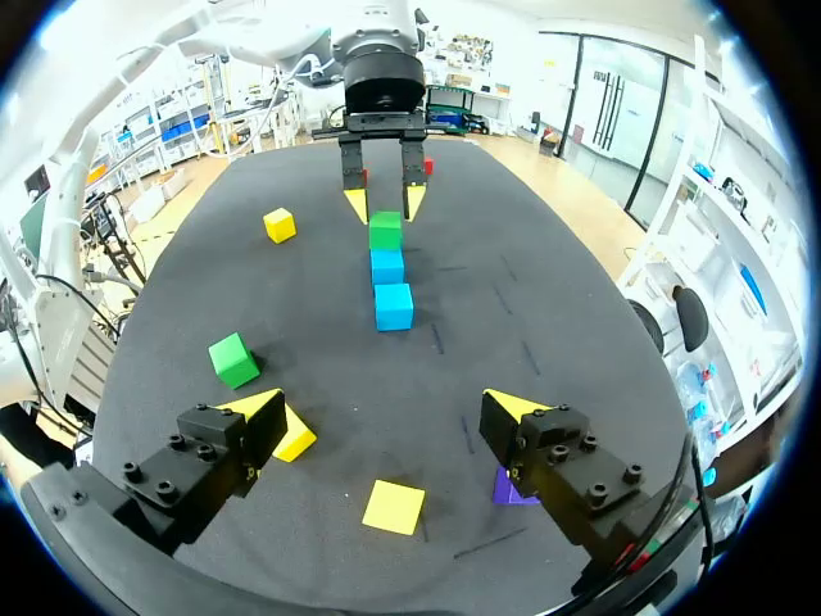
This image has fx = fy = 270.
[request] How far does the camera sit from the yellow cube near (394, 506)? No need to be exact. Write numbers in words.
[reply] five inches
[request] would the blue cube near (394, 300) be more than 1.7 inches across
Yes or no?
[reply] no
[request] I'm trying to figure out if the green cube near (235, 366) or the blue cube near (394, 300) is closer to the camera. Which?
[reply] the green cube
